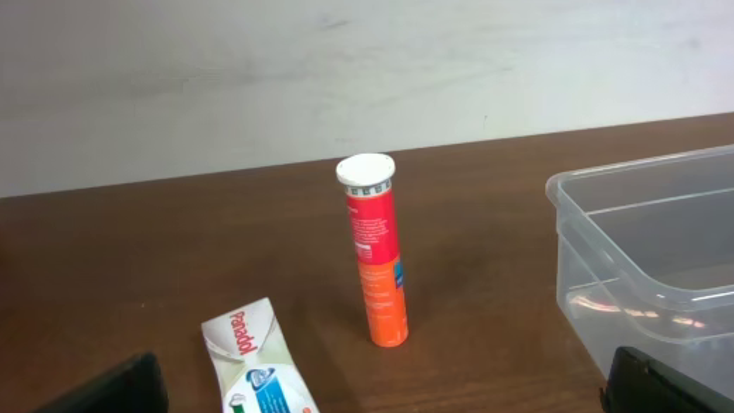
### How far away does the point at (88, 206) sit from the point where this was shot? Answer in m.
0.611 meters

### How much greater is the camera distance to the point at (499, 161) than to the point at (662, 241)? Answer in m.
0.238 meters

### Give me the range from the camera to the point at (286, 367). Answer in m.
0.280 meters

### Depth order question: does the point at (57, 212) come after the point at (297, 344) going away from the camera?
Yep

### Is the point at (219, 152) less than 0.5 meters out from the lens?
Nope

